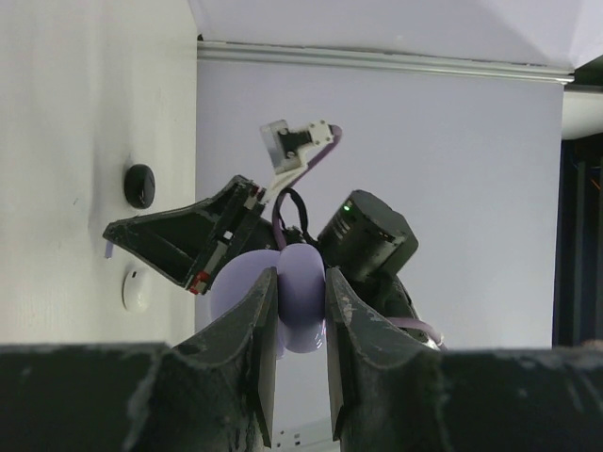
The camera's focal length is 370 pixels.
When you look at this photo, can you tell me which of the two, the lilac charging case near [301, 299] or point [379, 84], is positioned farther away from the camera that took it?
Point [379, 84]

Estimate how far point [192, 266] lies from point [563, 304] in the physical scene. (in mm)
2394 millimeters

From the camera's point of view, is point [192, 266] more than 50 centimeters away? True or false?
False

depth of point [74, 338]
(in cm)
27.9 centimeters

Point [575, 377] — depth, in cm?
3.3 centimeters

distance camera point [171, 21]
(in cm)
55.9 centimeters

